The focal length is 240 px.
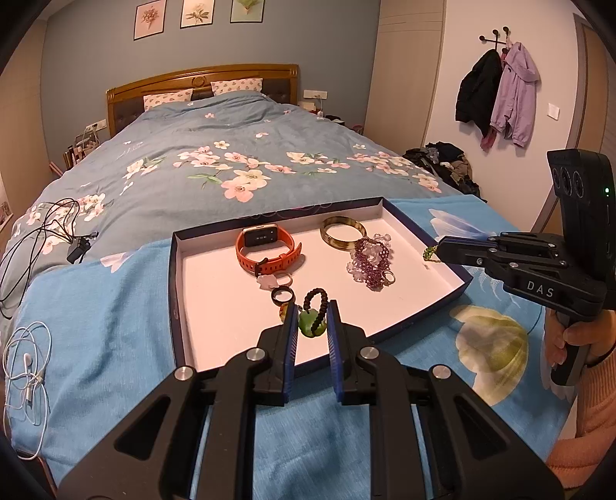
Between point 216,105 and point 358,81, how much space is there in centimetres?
154.8

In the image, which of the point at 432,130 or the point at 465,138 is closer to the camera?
the point at 465,138

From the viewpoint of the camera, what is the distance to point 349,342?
0.296ft

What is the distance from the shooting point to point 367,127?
2.408 m

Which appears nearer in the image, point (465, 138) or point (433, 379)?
point (433, 379)

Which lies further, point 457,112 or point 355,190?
point 457,112

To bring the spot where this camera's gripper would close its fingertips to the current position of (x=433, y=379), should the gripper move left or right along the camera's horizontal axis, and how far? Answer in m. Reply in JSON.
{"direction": "right", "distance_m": 0.041}

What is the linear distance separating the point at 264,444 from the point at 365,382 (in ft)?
0.384

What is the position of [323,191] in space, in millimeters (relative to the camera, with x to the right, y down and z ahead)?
(29, -132, 546)

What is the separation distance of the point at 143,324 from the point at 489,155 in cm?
189.5

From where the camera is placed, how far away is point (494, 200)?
127.3 cm

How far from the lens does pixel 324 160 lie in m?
0.820

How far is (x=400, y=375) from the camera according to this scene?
6.5 centimetres

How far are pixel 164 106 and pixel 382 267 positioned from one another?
6.418ft

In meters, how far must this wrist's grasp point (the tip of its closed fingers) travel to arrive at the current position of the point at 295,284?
0.111

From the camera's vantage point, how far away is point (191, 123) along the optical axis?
3.397 ft

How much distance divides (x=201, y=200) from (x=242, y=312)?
0.326m

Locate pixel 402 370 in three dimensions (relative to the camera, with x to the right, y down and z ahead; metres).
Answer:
(0.031, 0.041, 0.068)

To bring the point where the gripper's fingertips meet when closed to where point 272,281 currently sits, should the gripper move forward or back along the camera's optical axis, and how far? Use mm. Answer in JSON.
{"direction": "forward", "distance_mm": 100}

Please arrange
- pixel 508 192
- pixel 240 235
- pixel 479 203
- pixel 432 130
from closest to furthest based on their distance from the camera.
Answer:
pixel 240 235 → pixel 479 203 → pixel 508 192 → pixel 432 130

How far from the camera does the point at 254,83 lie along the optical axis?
1.587 m

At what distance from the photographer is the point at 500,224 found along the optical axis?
1.313ft

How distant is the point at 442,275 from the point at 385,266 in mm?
79

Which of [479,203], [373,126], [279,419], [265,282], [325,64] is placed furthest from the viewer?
[373,126]

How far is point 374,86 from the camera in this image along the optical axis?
81.74 inches

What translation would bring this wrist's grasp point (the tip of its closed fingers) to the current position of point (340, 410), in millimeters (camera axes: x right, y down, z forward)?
(23, 87, 17)

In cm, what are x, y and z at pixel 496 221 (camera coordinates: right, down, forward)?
(41.2, -5.8, 40.7)
